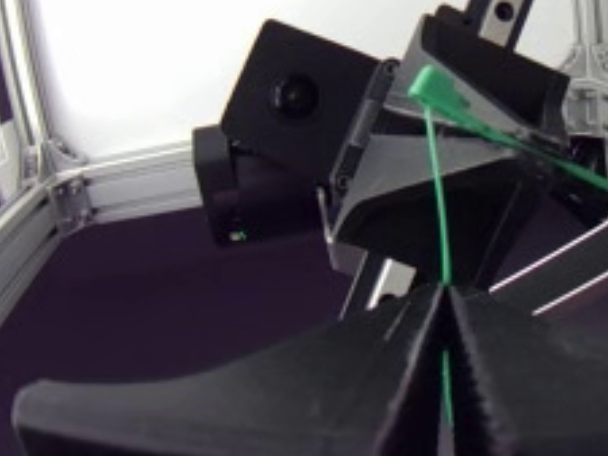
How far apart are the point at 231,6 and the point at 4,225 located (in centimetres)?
37.7

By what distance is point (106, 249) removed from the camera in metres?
3.06

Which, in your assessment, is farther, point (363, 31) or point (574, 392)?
point (363, 31)

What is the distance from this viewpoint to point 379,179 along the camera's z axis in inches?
6.14

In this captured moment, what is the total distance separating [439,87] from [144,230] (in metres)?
3.03

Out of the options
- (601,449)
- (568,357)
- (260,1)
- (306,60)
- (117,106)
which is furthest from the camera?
(117,106)

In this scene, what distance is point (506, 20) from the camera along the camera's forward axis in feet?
0.60

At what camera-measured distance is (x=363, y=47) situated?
746 millimetres

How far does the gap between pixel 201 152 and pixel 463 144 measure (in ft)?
0.59

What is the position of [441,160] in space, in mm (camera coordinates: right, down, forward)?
(28, -14, 125)

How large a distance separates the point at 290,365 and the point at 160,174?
0.73 meters

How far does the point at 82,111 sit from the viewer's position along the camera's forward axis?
30.48 inches

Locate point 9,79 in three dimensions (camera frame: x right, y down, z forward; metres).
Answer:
(-0.386, -0.170, 0.709)

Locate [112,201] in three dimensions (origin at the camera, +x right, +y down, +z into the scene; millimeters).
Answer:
(-253, -28, 780)

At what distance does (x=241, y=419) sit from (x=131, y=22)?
766 mm

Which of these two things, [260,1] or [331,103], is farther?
[260,1]

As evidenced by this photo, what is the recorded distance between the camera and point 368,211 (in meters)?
0.16

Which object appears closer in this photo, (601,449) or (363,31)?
(601,449)

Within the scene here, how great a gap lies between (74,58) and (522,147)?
0.76 m

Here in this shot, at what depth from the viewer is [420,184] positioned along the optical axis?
5.29 inches

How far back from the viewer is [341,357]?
66 mm

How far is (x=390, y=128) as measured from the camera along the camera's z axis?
170mm

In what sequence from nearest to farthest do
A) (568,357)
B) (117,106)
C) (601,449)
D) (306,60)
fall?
(601,449)
(568,357)
(306,60)
(117,106)
